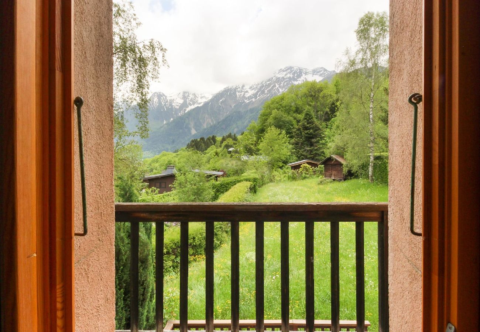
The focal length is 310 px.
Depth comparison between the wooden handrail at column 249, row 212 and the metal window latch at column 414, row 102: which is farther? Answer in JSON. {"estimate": "wooden handrail"}
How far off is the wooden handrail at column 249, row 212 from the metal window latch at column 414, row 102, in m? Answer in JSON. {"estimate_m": 0.808}
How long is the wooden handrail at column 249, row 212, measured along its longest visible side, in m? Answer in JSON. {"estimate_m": 1.242}
